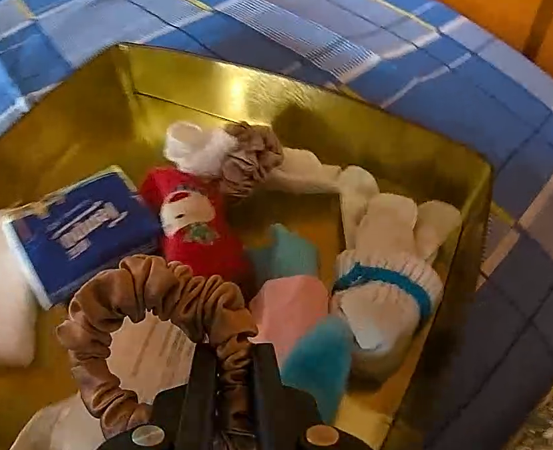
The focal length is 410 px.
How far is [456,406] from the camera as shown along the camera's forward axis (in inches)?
7.09

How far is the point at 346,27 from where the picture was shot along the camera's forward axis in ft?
1.169

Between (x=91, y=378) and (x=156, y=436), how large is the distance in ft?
0.154

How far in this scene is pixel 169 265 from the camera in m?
0.117

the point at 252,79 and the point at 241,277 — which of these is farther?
the point at 252,79

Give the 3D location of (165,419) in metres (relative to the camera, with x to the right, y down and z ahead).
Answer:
(-0.024, 0.043, 0.081)

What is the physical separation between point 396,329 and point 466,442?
8.2 cm

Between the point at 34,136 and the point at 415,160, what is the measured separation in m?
0.247

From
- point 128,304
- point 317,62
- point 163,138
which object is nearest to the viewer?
point 128,304

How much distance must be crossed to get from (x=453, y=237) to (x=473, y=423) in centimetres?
9.8

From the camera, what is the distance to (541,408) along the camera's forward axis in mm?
154

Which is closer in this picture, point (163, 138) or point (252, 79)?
point (252, 79)

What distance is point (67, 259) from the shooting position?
0.179 m

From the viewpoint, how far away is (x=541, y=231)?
23.6cm

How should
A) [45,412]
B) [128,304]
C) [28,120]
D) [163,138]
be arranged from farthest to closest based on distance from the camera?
[163,138] → [28,120] → [45,412] → [128,304]

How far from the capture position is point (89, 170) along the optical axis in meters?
0.265

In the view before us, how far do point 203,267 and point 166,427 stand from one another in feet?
0.327

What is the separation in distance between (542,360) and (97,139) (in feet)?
1.088

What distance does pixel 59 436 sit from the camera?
0.131 meters

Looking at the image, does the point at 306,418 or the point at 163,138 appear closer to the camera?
the point at 306,418

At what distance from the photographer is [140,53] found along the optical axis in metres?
0.267

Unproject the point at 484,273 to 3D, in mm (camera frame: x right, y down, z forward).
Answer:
(124, 27, 221)

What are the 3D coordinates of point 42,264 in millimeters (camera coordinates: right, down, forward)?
(-112, 18, 174)
